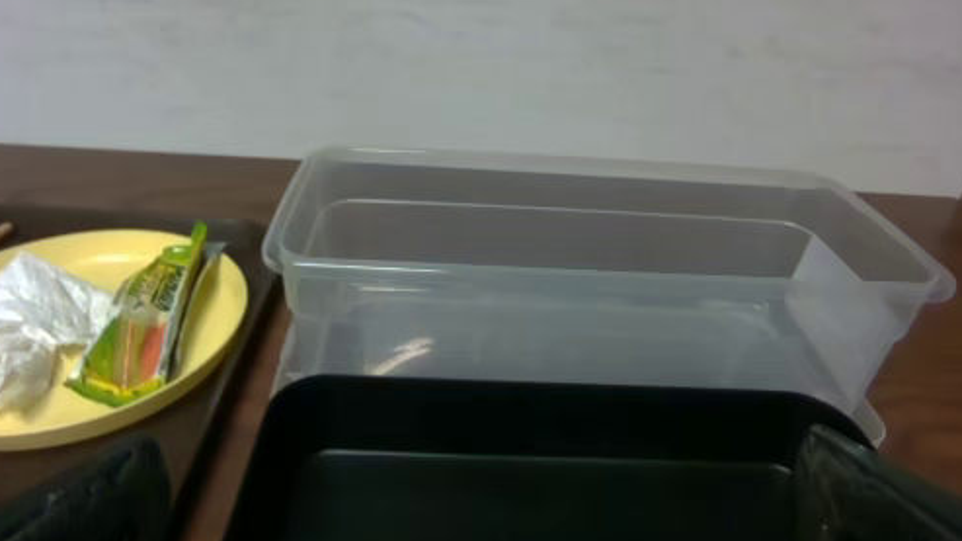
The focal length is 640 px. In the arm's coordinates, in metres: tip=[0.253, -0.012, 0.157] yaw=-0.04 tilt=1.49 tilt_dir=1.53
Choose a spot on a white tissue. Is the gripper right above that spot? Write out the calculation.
White tissue: at (0, 325)
Spot straight below the gripper: below the image
Error right in the image ≈ -0.237 m
Error up in the image ≈ 0.199 m
Image right, in the arm's axes = (cos(yaw), sin(yaw)) = (cos(-0.04), sin(-0.04)) = (0.999, -0.040)
Image up, in the arm's axes = (-sin(yaw), cos(yaw)) = (0.040, 0.999)
Move = error right * image right + error up * image up = -0.237 * (0.999, -0.040) + 0.199 * (0.040, 0.999) = (-0.229, 0.208) m
Target = tip + move = (0.253, -0.012) + (-0.229, 0.208) = (0.024, 0.196) m
Length of the move = sqrt((-0.229)^2 + 0.208^2) = 0.309 m
Lined up (within 0.02 m)? 0.309 >= 0.02, so no
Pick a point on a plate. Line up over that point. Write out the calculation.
Plate: at (102, 256)
Spot straight below the gripper: below the image
Error right in the image ≈ -0.235 m
Error up in the image ≈ 0.294 m
Image right, in the arm's axes = (cos(yaw), sin(yaw)) = (cos(-0.04), sin(-0.04)) = (0.999, -0.040)
Image up, in the arm's axes = (-sin(yaw), cos(yaw)) = (0.040, 0.999)
Move = error right * image right + error up * image up = -0.235 * (0.999, -0.040) + 0.294 * (0.040, 0.999) = (-0.223, 0.303) m
Target = tip + move = (0.253, -0.012) + (-0.223, 0.303) = (0.030, 0.291) m
Length of the move = sqrt((-0.223)^2 + 0.303^2) = 0.376 m
Lined up before moving (within 0.02 m)? 0.376 >= 0.02, so no
